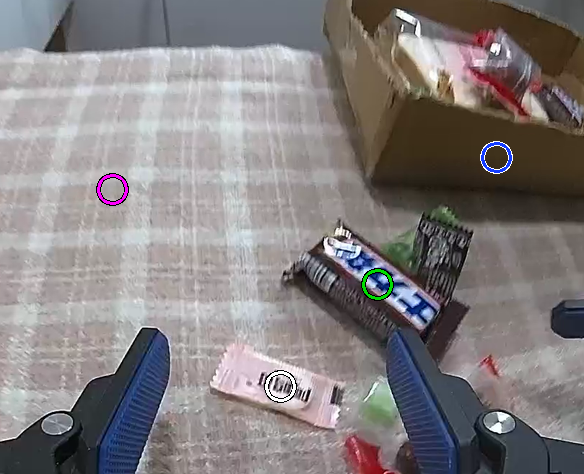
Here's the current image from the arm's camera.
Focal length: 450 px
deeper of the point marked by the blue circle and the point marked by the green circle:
the point marked by the blue circle
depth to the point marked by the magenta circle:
21 centimeters
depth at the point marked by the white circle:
16 centimeters
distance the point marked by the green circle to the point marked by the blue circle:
11 centimeters
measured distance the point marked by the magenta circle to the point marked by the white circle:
13 centimeters
